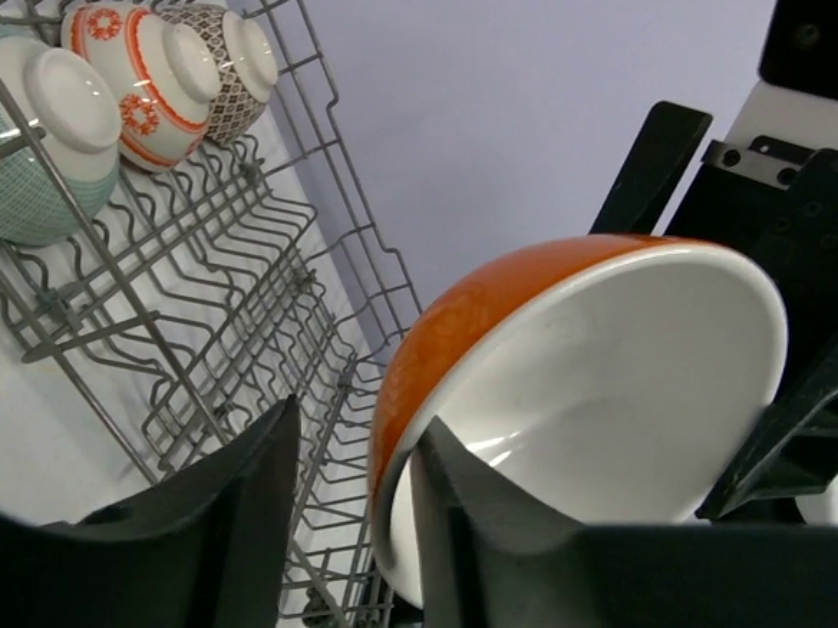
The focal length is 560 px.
Operator: Which object is closer to the gripper's fingertips in 3D space, the orange-white bowl near <603, 366> or the pale teal bowl near <10, 200>?
[A] the orange-white bowl
[B] the pale teal bowl
Robot: [A] the orange-white bowl
Operator: Select the object farther from the gripper's fingertips: the dish rack near <237, 283> or the white bowl near <157, 65>.
[A] the white bowl
[B] the dish rack
Robot: [B] the dish rack
